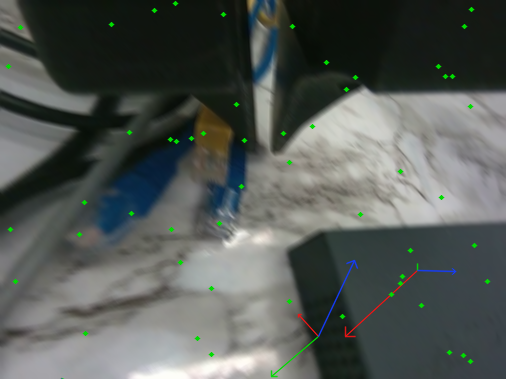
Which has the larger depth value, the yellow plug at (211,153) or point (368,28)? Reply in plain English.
The yellow plug at (211,153), I'd say.
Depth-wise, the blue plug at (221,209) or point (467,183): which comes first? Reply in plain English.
The blue plug at (221,209) is closer to the camera.
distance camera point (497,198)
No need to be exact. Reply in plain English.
Approximately 27 cm.
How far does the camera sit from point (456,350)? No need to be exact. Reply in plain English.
12 cm.
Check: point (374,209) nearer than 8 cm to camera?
nope
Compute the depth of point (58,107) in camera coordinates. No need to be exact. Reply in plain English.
Approximately 11 cm.
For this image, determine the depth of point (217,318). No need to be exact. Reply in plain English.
Estimated at 10 cm.
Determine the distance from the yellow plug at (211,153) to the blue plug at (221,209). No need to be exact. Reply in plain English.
2 cm
